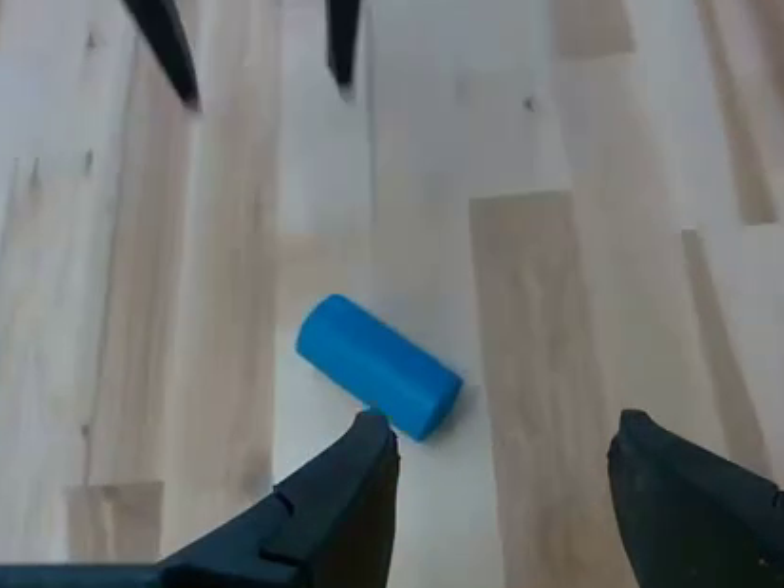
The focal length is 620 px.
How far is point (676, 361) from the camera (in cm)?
24.7
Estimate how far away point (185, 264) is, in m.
0.27
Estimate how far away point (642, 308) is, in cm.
25.6
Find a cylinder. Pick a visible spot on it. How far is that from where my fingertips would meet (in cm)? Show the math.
Where the fingertips would meet: pixel (501, 445), depth ≈ 11.0 cm
Cylinder: pixel (378, 367), depth ≈ 22.5 cm
Forward = object depth - fingertip depth = 22.5 - 11.0 = 11.5 cm
Right of the fingertips ≈ -3.4 cm
Down from the fingertips ≈ -0.8 cm
Straight-line distance = sqrt(forward^2 + right^2 + down^2) = sqrt(11.5^2 + (-3.4)^2 + (-0.8)^2) = 12.0 cm
